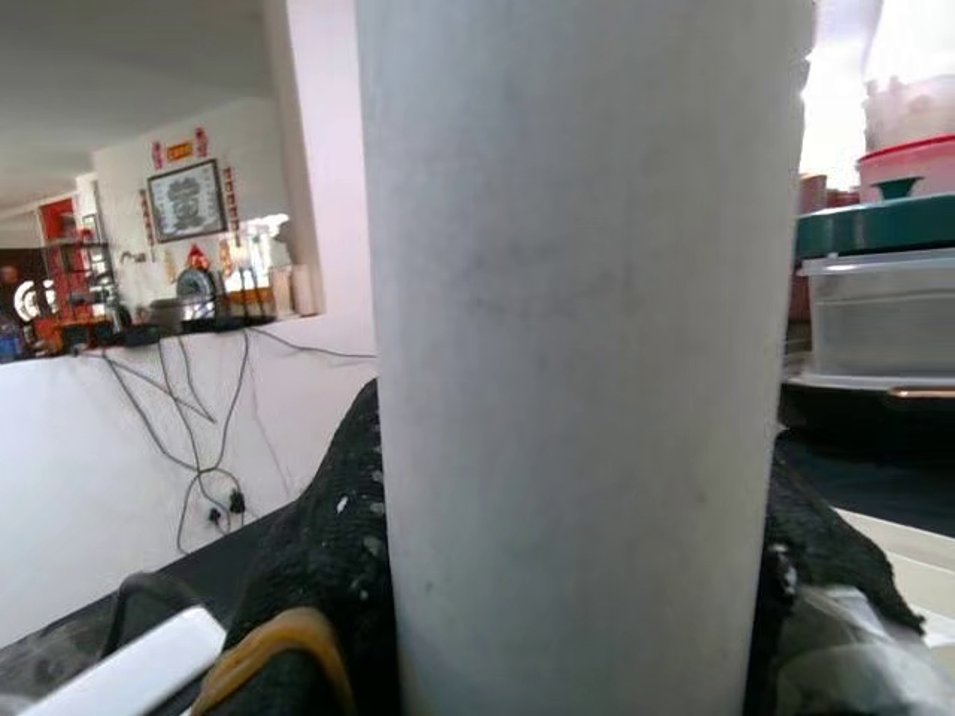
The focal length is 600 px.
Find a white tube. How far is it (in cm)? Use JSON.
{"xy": [582, 160], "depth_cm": 5.1}
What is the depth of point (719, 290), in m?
0.055
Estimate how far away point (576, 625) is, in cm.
5.3
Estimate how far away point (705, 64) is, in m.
0.050
